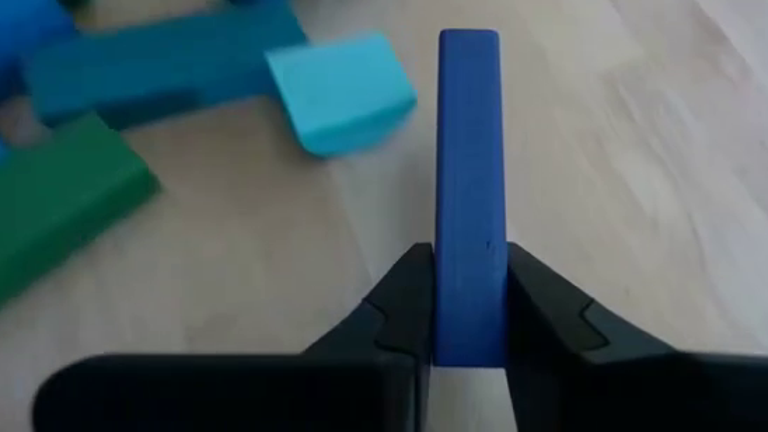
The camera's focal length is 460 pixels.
In the photo, compared with the dark blue bar @ [471, 247], is the blue cylinder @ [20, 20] down or up?
[A] up
[B] down
-> [A]
where is the dark blue bar @ [471, 247] relative to the light blue cube @ [344, 87] in camera left/right, up/down, forward/back terms?
[A] 3.2 cm to the right, 4.0 cm up, 3.9 cm back
[B] 3.2 cm to the left, 4.0 cm up, 3.9 cm back
[C] 3.2 cm to the left, 4.0 cm down, 3.9 cm back
[D] 3.2 cm to the right, 4.0 cm down, 3.9 cm back
-> [D]
Determine if the light blue cube @ [344, 87] sits right or left of the blue cylinder in the picture.
[A] left
[B] right
-> [B]
Is the light blue cube @ [344, 87] down or up from the green bar @ [70, 184] as it appears in the image?
[A] down
[B] up
-> [B]
Keeping the dark blue bar @ [471, 247] where it is, which way must the green bar @ [70, 184] be moved to reach it, right or left?
[A] right
[B] left
-> [A]
In the robot's view, is the light blue cube @ [344, 87] narrower than 2 cm?
[A] Yes
[B] No
-> [B]
